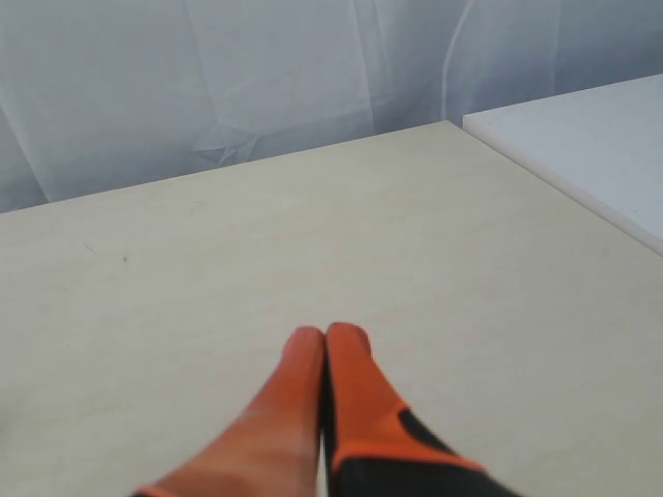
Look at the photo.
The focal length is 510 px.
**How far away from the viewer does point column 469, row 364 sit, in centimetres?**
Estimated at 34.8 cm.

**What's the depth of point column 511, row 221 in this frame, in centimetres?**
About 49.1 cm from the camera.

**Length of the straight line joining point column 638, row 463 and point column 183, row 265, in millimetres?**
About 384 mm.

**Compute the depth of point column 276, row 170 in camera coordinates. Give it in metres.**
Looks like 0.654 m.

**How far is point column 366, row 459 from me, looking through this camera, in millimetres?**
I'd say 67 mm.

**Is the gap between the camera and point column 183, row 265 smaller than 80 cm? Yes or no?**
Yes

